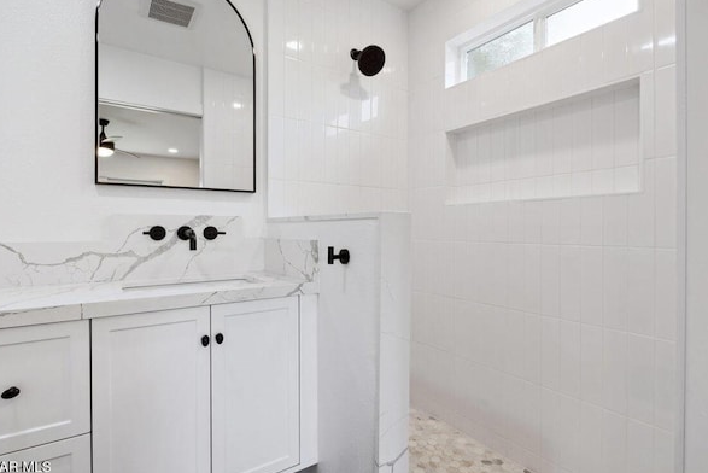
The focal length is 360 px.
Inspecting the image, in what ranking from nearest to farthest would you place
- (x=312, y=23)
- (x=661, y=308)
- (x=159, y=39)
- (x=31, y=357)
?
(x=31, y=357) < (x=661, y=308) < (x=159, y=39) < (x=312, y=23)

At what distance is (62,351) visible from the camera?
1036 millimetres

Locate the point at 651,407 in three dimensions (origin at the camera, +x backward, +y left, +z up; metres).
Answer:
(-1.37, -1.10, -0.63)

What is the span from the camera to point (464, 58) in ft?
7.28

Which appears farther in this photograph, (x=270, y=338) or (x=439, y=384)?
(x=439, y=384)

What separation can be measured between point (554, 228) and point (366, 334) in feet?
3.38

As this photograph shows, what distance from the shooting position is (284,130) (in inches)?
76.3

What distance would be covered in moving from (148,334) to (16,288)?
61 centimetres

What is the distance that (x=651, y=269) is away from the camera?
137 cm

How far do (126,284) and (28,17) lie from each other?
109cm

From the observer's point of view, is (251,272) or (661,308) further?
(251,272)

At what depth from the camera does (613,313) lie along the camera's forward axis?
1.47 metres

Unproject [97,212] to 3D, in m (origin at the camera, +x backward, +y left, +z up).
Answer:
(-1.50, 1.07, 0.10)

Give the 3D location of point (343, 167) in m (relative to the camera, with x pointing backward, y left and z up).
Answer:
(-2.18, 0.07, 0.42)

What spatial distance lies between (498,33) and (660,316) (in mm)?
1607

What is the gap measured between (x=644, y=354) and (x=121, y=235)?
7.02 ft

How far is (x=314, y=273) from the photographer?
60.1 inches

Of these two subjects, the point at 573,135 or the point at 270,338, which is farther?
the point at 573,135

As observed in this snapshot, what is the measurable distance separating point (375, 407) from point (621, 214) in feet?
3.96

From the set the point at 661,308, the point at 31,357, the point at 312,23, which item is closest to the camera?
the point at 31,357

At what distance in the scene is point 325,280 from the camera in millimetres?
1475

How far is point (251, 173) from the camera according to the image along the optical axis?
6.09 ft

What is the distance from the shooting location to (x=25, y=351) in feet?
3.26
